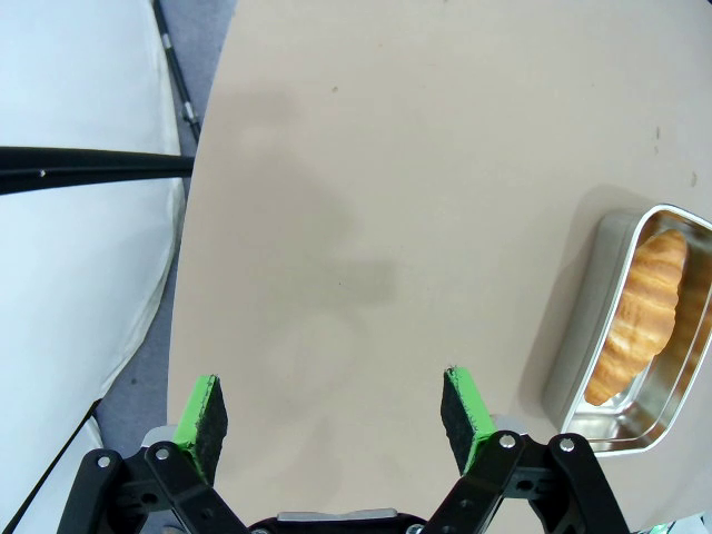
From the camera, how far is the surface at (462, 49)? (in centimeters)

approx. 22.4 centimeters

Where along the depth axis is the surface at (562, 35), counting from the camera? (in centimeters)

approx. 22.1 centimeters

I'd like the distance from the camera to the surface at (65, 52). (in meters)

approx. 0.557 meters

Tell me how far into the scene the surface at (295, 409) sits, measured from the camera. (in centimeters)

approx. 28.3 centimeters

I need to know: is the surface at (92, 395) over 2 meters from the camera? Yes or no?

no

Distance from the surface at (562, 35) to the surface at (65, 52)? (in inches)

approx. 32.9 inches

